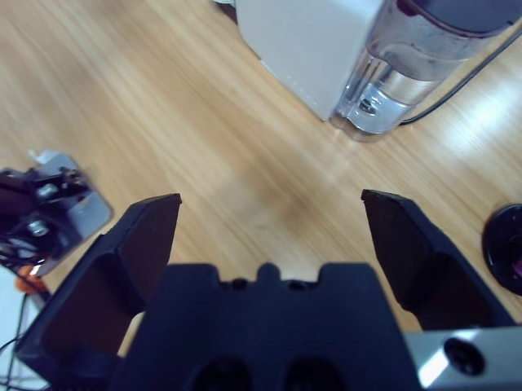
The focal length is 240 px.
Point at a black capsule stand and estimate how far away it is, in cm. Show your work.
Location: (506, 257)
Endpoints: (501, 208), (501, 285)
Size in pixels = 285 - 208 = 77 px
True size: about 9.1 cm
Depth = focal length * true size / size in pixels = 240 * 9.1 / 77 = 28.4 cm
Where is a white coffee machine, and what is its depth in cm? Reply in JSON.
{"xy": [302, 41], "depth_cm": 24.2}
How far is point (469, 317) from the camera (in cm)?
6.4
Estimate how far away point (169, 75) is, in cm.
32.5
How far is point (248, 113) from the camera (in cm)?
31.6
